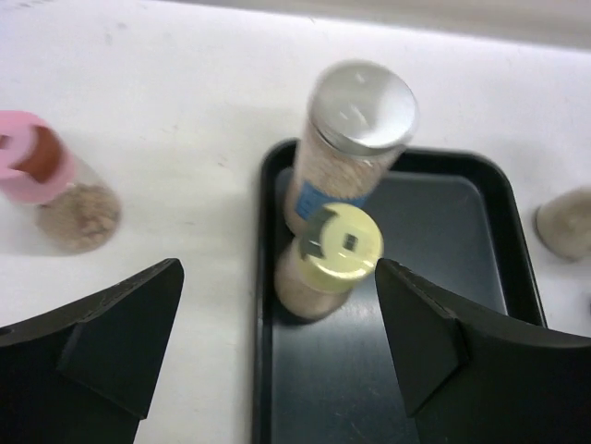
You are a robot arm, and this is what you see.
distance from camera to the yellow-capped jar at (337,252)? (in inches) ~8.1 inches
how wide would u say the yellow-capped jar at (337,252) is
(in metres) ~0.043 metres
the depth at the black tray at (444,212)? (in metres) ~0.350 metres
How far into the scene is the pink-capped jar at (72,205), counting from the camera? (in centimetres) ~24.3 centimetres
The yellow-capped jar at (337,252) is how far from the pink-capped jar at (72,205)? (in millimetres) ~181 millimetres
